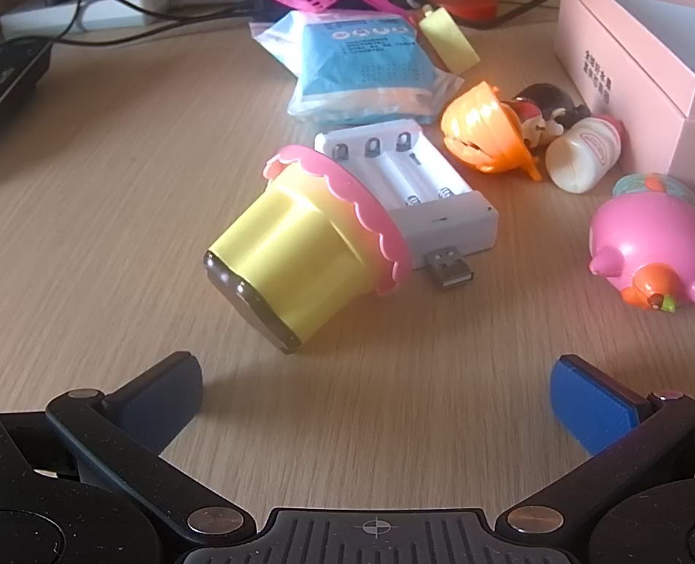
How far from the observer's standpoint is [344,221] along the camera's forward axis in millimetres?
142

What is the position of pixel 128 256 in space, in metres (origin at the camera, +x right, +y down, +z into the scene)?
(-0.084, -0.009, 0.199)

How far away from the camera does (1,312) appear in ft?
0.584

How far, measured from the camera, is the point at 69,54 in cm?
35.9

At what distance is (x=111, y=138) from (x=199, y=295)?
0.133m

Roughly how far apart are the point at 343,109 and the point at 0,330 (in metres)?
0.168

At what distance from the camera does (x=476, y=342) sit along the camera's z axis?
6.56 inches

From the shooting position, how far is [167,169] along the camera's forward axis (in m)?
0.240

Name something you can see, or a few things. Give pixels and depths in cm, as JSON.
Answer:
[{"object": "blue packet", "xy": [365, 64], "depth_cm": 23.5}, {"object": "orange toy", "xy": [484, 126], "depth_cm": 20.4}, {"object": "white battery charger", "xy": [416, 183], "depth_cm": 20.8}, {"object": "power strip", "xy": [97, 6], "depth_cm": 38.4}, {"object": "small white bottle", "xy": [582, 154], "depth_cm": 20.9}, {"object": "pink pig toy", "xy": [655, 246], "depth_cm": 15.8}]

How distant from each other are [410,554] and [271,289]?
3.64 inches

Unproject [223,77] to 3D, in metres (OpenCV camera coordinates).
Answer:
(-0.076, -0.122, 0.308)

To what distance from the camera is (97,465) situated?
7.6 cm

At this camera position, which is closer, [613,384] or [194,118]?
[613,384]

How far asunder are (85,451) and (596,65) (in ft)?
0.949

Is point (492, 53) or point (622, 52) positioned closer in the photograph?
point (622, 52)

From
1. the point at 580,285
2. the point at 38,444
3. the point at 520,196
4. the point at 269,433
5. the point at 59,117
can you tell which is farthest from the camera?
the point at 59,117

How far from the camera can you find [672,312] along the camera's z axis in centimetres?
17.0

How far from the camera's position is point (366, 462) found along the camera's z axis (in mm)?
140
